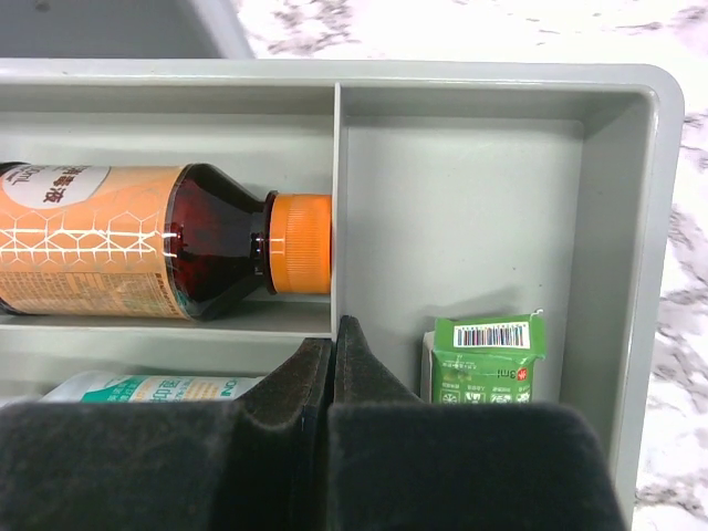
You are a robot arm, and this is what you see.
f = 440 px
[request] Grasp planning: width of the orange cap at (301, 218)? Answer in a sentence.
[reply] I'd say 1.5 cm.
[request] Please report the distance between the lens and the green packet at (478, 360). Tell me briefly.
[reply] Approximately 13.4 cm.
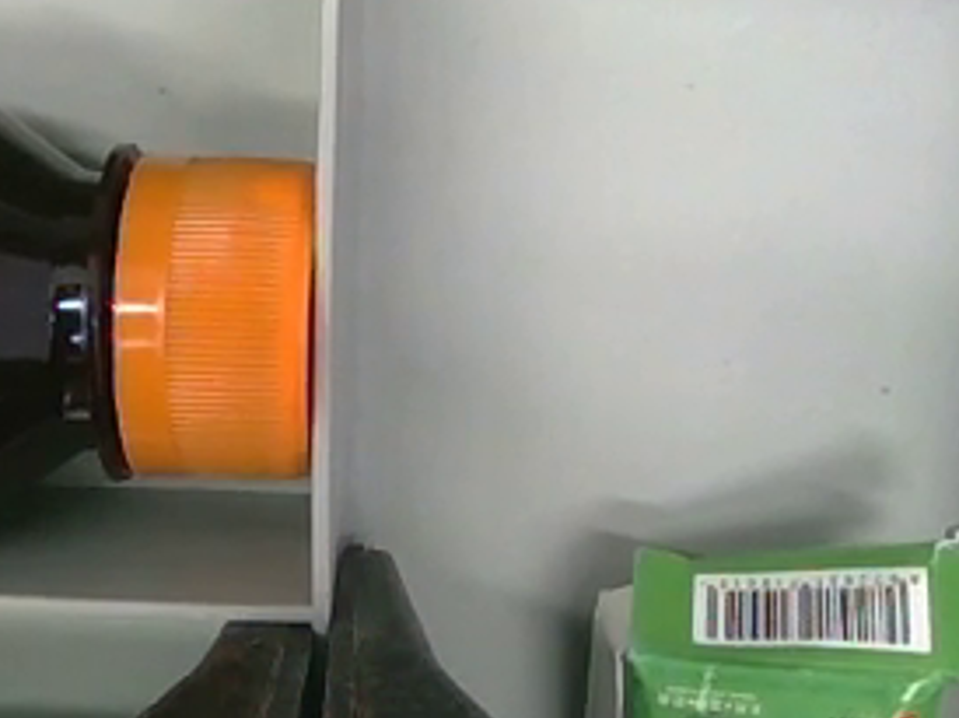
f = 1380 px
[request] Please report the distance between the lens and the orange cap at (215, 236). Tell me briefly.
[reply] Approximately 11.2 cm.
